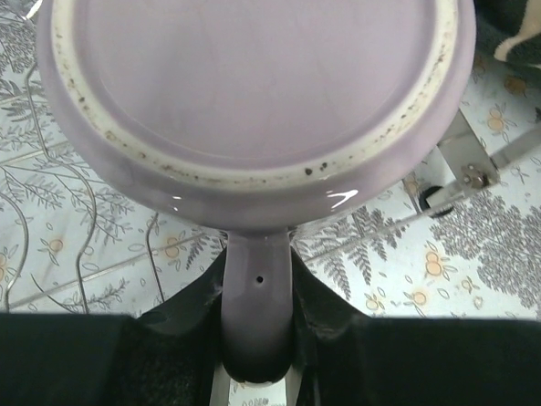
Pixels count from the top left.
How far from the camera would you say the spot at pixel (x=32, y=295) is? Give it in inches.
I'd estimate 8.8 inches.
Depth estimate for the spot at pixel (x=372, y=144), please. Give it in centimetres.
The camera is 7.0 centimetres from the spot at pixel (x=372, y=144).
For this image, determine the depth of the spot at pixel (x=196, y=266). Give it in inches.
It's 9.3 inches away.
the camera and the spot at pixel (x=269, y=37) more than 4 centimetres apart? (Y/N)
Y
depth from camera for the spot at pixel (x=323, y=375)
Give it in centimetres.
It's about 5.5 centimetres away.
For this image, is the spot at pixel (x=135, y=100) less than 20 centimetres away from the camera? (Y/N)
Y
